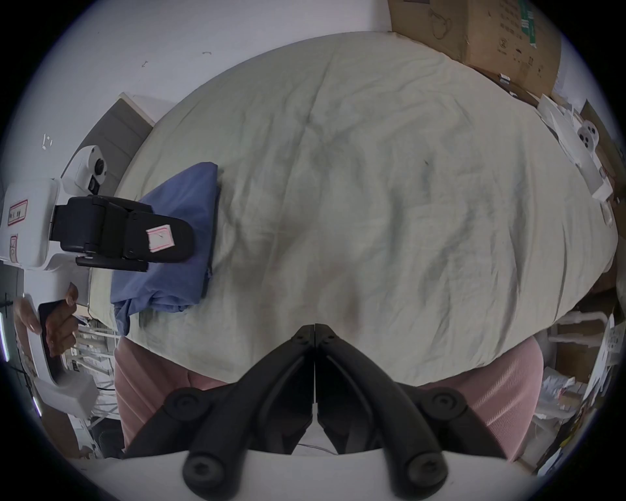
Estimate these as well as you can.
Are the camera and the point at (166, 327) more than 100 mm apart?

yes

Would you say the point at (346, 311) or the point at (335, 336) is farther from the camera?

Of the point at (346, 311) and the point at (335, 336), the one sitting further away is the point at (346, 311).

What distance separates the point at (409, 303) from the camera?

The camera's distance to the point at (409, 303) comes out to 121 mm.

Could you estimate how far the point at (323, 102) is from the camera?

In camera coordinates, the point at (323, 102) has a depth of 212 mm.

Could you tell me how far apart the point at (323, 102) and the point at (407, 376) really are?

As the crow flies, the point at (323, 102) to the point at (407, 376) is 331 mm.

